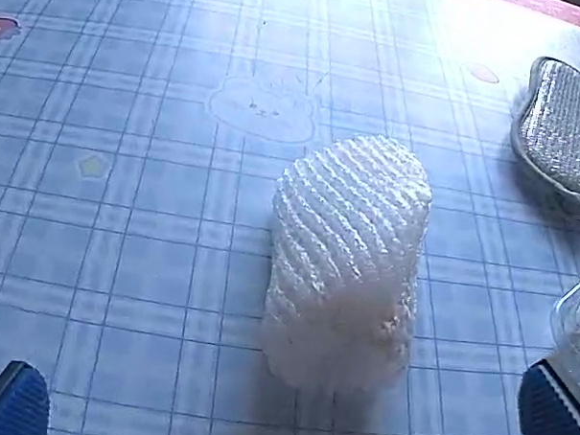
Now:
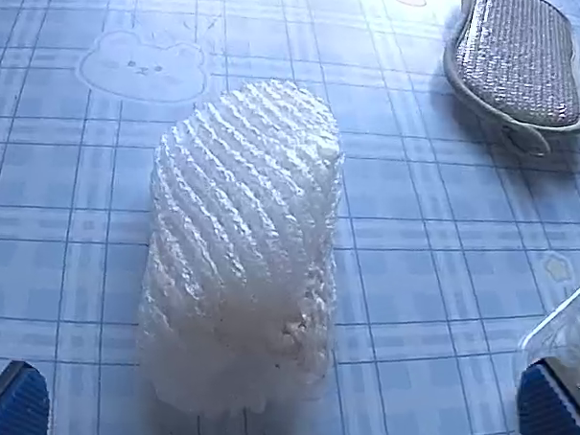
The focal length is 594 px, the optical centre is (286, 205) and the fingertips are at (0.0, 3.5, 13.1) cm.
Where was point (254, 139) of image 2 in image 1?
[367, 180]
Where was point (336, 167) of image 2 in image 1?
[428, 208]
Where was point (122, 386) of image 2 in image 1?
[235, 364]
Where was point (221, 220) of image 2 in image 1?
[343, 237]
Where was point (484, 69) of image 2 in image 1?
[544, 143]
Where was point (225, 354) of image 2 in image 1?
[335, 340]
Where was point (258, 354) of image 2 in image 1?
[360, 343]
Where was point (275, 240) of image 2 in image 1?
[385, 255]
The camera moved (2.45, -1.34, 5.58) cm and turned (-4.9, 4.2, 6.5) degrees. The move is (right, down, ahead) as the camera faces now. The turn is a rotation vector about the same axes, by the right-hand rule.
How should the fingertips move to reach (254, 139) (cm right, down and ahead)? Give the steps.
Same point in image 1: (367, 180)
Lens distortion: small
Corrected for the turn = (367, 180) rotated by (4.9, -4.2, -6.5) degrees = (317, 123)
Parallax in x = 317 - 254 = 63 px
Pixels from centre = 317 - 286 = 31 px
Depth = (focal length * move right - pixels from centre * move ahead) / parallax = (594 * 2.45 - 31 * 5.58) / 63 = (1455.3 - 172.98) / 63 = 1282.32 / 63 = 20.4 cm
Right of the camera = (x - centre x) * depth / focal length = (254 - 286) * 20.4 / 594 = -1.1 cm
Down from the camera = (y - centre y) * depth / focal length = (139 - 205) * 20.4 / 594 = -2.3 cm
Offset = (right, down, depth) - fingertips = (-1.1, -2.3, 20.4) - (0.0, 3.5, 13.1) = (-1.1, -5.8, 7.3) cm
If I closed now, would that point be between the fingertips? no
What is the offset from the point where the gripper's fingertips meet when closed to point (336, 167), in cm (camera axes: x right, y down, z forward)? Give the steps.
Same point in image 1: (428, 208)
Lens distortion: too large to triangulate
Depth ≈ 20.0 cm
Right of the camera = (x - centre x) * depth / focal length = (336 - 286) * 20.0 / 594 = 1.7 cm
Down from the camera = (y - centre y) * depth / focal length = (167 - 205) * 20.0 / 594 = -1.3 cm
Offset = (right, down, depth) - fingertips = (1.7, -1.3, 20.0) - (0.0, 3.5, 13.1) = (1.7, -4.8, 6.9) cm
If I closed now, would that point be between the fingertips? no
